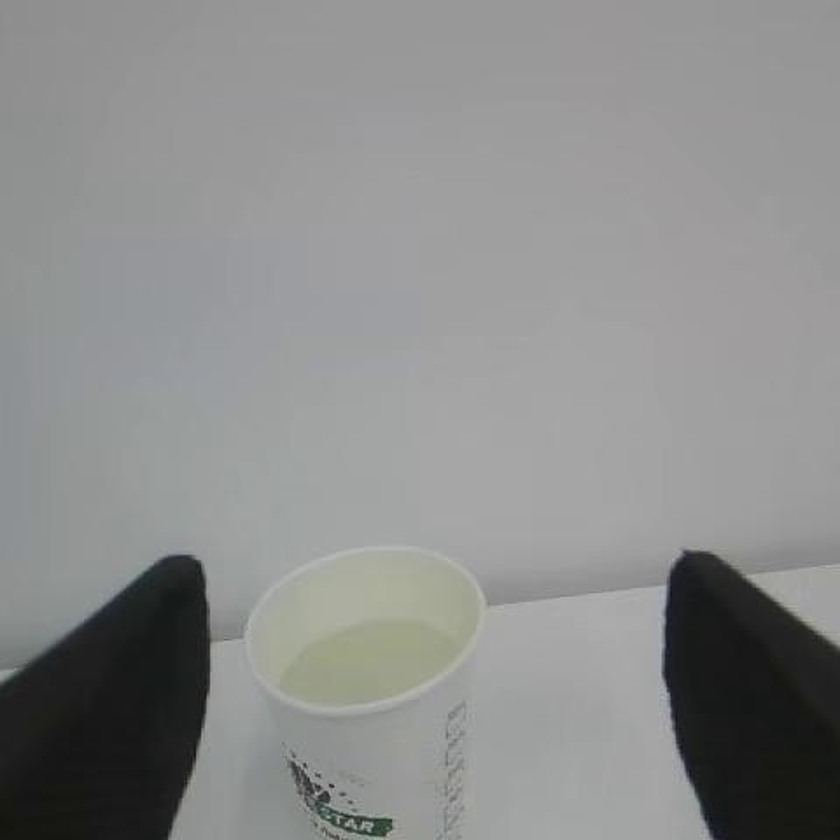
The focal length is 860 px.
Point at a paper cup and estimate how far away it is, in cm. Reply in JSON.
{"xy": [375, 769], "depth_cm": 27.8}
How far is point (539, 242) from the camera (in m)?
0.413
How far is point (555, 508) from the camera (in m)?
0.488
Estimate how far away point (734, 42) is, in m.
0.378
